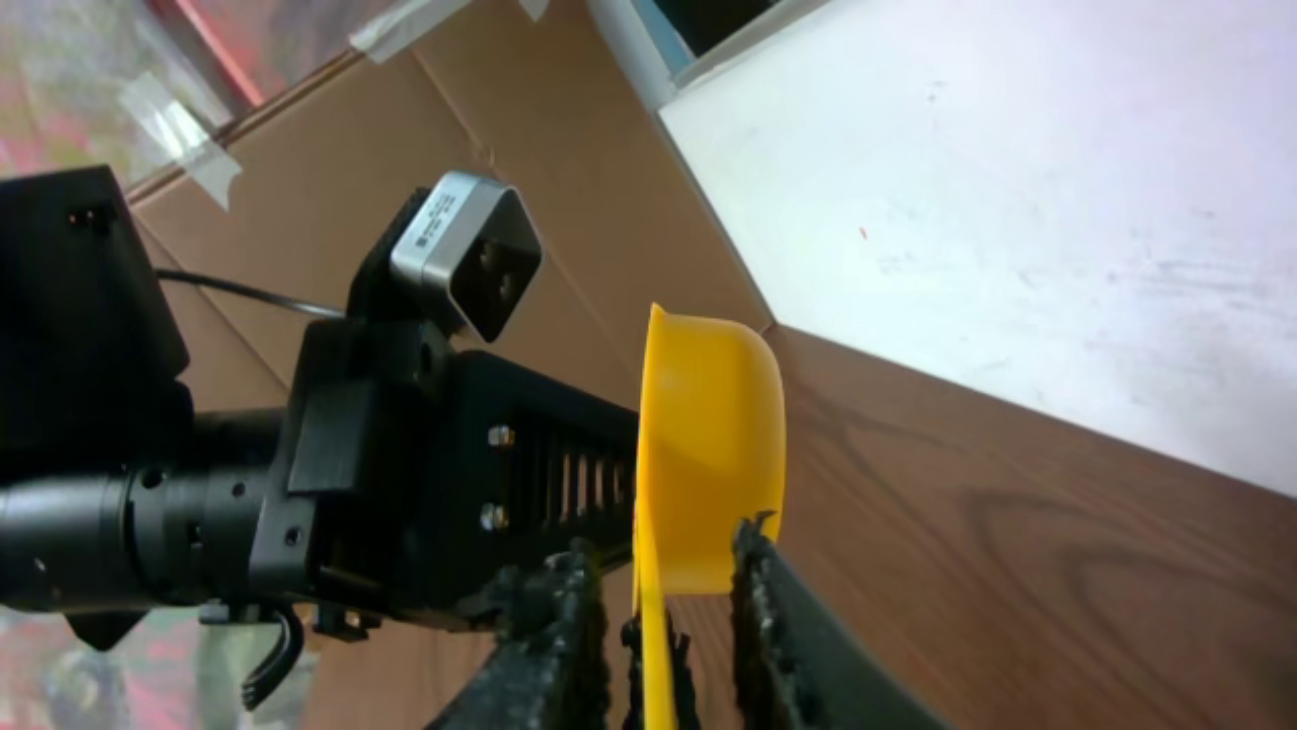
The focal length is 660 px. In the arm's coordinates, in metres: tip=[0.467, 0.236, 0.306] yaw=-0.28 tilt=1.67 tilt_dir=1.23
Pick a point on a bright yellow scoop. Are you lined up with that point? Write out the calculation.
Bright yellow scoop: at (710, 473)
Where the gripper would land, going straight down: below the picture
Offset right in the picture ≈ 0.012 m
Offset up in the picture ≈ 0.038 m
Picture right, in the arm's axes = (cos(yaw), sin(yaw)) = (cos(-0.28), sin(-0.28)) = (0.961, -0.276)
Picture up, in the arm's axes = (-sin(yaw), cos(yaw)) = (0.276, 0.961)
Move = offset right × picture right + offset up × picture up = 0.012 × (0.961, -0.276) + 0.038 × (0.276, 0.961) = (0.022, 0.033) m
Goal = tip + move = (0.467, 0.236) + (0.022, 0.033) = (0.489, 0.269) m
Length of the move = √(0.022² + 0.033²) = 0.040 m
Lined up (within 0.02 m)? 0.040 ≥ 0.02, so no
